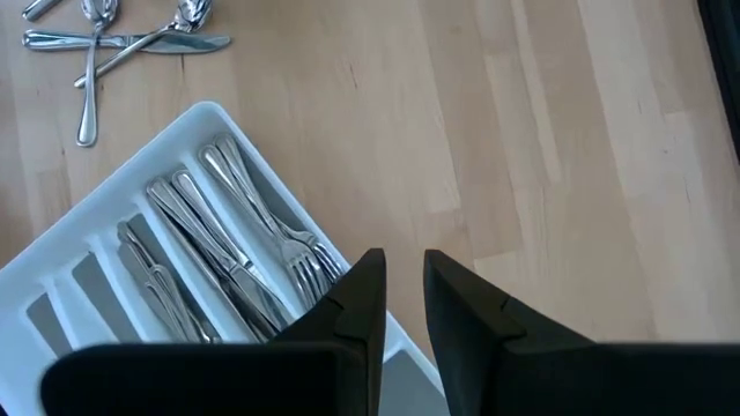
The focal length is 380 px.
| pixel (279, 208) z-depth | 335 mm |
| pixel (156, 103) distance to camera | 372 mm |
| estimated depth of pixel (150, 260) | 349 mm |
